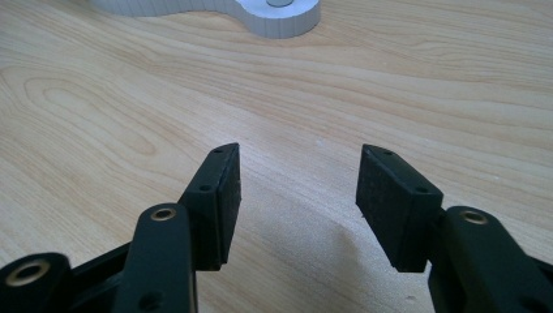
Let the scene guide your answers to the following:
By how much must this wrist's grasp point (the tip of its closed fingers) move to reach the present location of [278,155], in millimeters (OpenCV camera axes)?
(-8, -7, 31)

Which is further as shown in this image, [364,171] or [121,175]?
[121,175]

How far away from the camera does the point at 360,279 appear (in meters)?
0.11

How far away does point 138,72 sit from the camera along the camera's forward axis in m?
0.19

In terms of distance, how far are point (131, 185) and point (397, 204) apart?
0.12 metres

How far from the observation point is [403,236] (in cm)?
7.2

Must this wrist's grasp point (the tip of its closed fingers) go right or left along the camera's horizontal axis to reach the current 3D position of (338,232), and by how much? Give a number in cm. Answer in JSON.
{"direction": "right", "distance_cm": 1.7}

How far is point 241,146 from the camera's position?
14.9cm

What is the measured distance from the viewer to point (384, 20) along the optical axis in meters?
0.21

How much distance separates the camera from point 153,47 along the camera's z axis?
20.6 cm

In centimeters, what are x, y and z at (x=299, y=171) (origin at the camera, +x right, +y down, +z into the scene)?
(1.1, 0.7, 13.8)

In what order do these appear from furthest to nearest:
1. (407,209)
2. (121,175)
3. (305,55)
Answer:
(305,55), (121,175), (407,209)

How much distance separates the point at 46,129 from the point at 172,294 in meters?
0.17

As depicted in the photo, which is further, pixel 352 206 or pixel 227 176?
pixel 352 206

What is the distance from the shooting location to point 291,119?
0.16 metres

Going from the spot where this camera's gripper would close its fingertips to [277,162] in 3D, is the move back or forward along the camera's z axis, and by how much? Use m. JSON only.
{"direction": "forward", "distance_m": 0.029}

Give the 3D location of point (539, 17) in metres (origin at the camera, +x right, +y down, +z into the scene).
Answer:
(0.185, -0.098, 0.199)

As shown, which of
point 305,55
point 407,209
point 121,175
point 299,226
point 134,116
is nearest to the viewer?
point 407,209

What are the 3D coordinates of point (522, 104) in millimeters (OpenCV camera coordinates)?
(135, -28, 154)

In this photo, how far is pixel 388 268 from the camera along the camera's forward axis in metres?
0.11

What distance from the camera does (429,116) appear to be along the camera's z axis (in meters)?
0.15

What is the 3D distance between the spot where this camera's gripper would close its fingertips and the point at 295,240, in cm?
2.9

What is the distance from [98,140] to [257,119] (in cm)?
8.9

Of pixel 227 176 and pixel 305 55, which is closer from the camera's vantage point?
pixel 227 176

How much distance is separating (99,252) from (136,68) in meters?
0.13

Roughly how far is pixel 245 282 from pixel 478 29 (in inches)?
8.76

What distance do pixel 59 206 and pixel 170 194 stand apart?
0.176 ft
